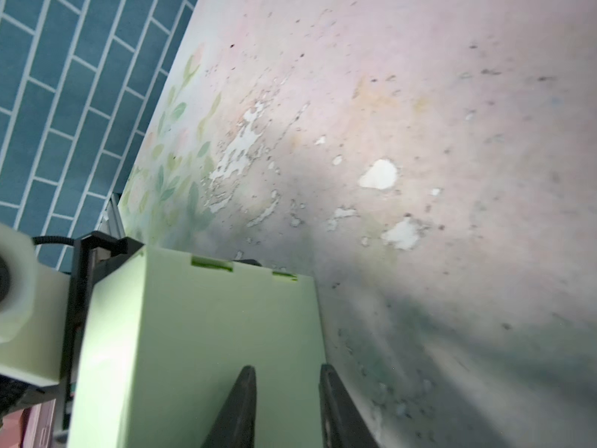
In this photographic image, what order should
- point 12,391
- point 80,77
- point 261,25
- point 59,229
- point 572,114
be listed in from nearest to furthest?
point 572,114
point 12,391
point 261,25
point 80,77
point 59,229

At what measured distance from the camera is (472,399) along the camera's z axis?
0.10 metres

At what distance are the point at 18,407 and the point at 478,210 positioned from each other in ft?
0.88

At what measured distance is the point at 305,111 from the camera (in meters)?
0.20

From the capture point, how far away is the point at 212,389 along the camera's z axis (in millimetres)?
85

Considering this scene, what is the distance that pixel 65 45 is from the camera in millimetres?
411

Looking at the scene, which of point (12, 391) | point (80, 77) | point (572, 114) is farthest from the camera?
point (80, 77)

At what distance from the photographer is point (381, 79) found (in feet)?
0.54

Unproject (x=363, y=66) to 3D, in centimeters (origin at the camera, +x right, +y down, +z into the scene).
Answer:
(4.3, -9.8, 17.5)

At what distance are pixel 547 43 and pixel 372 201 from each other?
91mm

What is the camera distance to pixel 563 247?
9.6 cm

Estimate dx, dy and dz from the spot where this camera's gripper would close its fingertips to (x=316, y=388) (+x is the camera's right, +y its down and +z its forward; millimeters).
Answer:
(16, 23, 33)

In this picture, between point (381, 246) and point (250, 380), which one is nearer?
point (250, 380)

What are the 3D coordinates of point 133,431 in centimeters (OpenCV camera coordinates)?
(-4.6, 5.3, 6.5)

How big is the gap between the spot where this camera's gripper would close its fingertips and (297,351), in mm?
33

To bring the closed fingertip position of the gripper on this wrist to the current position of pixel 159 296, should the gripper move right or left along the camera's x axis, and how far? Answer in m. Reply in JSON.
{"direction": "left", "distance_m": 0.041}

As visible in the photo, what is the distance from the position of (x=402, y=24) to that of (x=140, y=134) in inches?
21.53

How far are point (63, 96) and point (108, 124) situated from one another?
0.237 feet

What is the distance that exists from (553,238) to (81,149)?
0.66 m

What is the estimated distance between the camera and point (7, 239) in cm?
8.7

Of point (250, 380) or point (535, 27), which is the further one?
point (535, 27)

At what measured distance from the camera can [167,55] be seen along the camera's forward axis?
1.654 feet

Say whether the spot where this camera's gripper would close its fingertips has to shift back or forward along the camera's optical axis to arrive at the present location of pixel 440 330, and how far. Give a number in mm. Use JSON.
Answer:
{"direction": "forward", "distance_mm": 20}

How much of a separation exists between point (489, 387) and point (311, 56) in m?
0.23

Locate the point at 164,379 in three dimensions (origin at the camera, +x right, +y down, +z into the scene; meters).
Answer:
(-0.042, 0.046, 0.075)

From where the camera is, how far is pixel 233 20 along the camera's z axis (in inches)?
12.97

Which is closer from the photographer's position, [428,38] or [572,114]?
[572,114]
